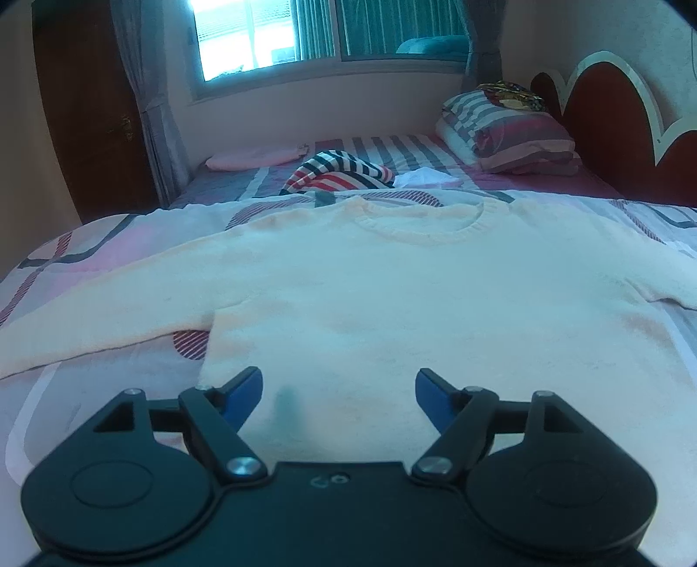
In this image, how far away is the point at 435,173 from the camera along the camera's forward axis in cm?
103.7

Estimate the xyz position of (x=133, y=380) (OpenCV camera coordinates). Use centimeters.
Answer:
(-15.4, 5.9, 20.2)

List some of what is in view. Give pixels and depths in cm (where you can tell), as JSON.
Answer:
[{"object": "red headboard", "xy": [610, 114]}, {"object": "patterned bedspread", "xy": [109, 244], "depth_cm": 36.8}, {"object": "striped garment", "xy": [340, 174], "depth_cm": 78.8}]

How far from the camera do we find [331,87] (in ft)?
4.895

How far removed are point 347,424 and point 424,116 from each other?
183.8 cm

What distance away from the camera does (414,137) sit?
5.091 ft

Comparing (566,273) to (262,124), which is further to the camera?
(262,124)

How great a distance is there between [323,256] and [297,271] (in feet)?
0.095

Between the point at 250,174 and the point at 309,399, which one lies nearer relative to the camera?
the point at 309,399

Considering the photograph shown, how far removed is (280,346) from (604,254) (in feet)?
1.081

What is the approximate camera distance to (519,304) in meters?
0.230

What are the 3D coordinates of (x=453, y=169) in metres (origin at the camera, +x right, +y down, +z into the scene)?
(0.449, -0.517, 1.156)

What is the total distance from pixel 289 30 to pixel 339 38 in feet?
1.013

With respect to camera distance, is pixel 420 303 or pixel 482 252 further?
pixel 482 252

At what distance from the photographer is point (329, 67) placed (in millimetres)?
1435

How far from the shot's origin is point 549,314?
0.718 ft

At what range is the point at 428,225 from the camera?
1.033 ft

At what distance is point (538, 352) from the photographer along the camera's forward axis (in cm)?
19.4
